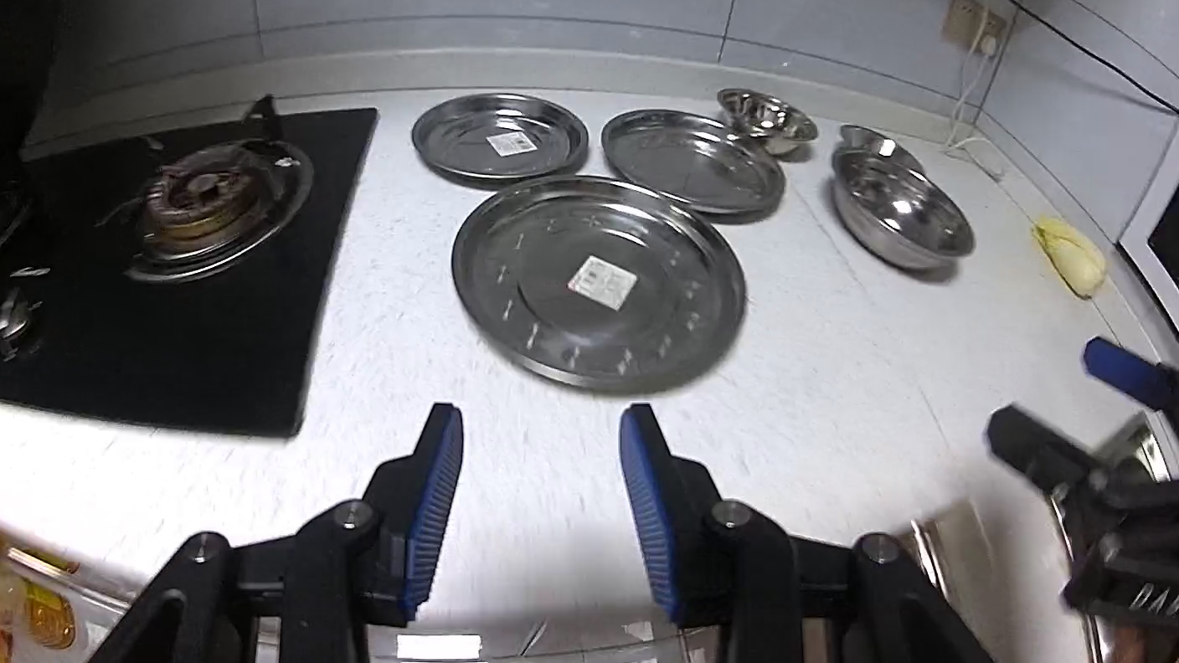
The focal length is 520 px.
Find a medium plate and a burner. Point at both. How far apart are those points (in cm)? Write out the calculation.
Medium plate: pixel (602, 286), depth ≈ 36.8 cm
Burner: pixel (216, 203), depth ≈ 36.0 cm
Offset in the image plane ≈ 32.0 cm
Depth offset = 36.8 - 36.0 = 0.8 cm
Total distance = √(offset in the image plane² + depth offset²) = √(32.0² + 0.8²) = 32.0 cm
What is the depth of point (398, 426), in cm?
27.6
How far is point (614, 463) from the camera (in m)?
0.271
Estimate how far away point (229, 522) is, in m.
0.217
